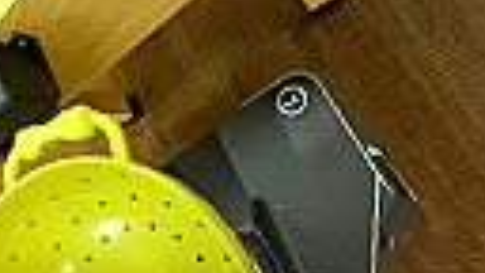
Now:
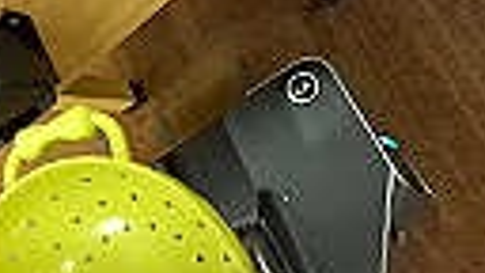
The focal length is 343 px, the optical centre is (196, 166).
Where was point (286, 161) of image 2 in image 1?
[277, 170]
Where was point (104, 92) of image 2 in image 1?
[102, 108]
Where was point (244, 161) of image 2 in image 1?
[237, 170]
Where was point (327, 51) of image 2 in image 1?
[316, 66]
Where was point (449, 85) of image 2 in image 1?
[431, 97]
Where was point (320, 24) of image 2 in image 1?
[308, 40]
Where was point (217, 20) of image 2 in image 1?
[211, 37]
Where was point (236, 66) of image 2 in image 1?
[229, 81]
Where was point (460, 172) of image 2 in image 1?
[445, 180]
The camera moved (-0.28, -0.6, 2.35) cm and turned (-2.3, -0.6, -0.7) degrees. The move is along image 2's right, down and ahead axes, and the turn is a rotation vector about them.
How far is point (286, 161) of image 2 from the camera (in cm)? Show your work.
Match in image 1: (277, 170)
Lens distortion: small
Corrected for the turn = (277, 170) rotated by (2.3, 0.6, 0.7) degrees = (281, 157)
Disparity in x = 281 - 286 = -5 px, too small to triangulate
Depth ≈ 62.9 cm
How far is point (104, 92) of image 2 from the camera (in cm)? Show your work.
Match in image 1: (102, 108)
Lens distortion: small
Corrected for the turn = (102, 108) rotated by (2.3, 0.6, 0.7) degrees = (106, 93)
Disparity in x = 106 - 104 = 2 px, too small to triangulate
Depth ≈ 99.5 cm
